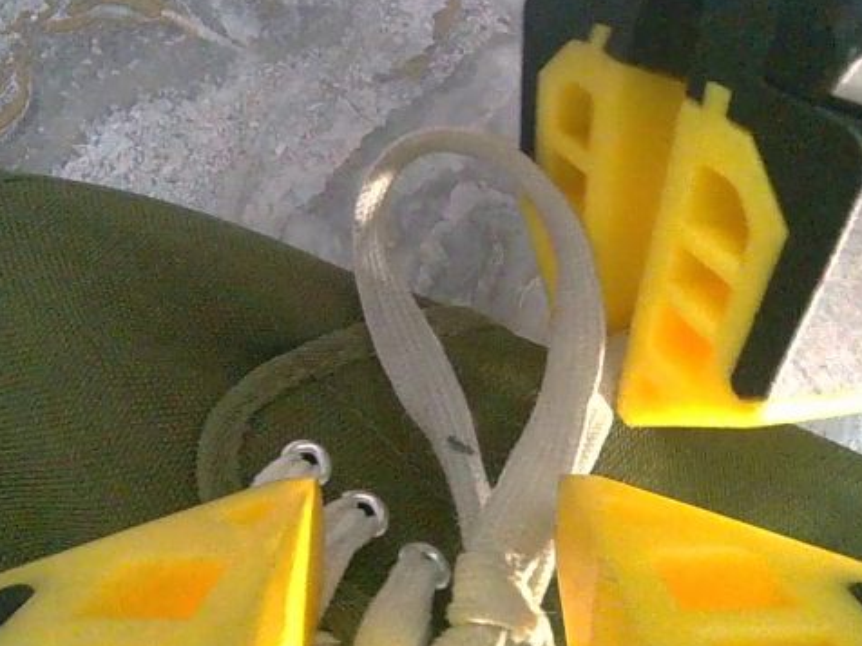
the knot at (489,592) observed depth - 4 inches
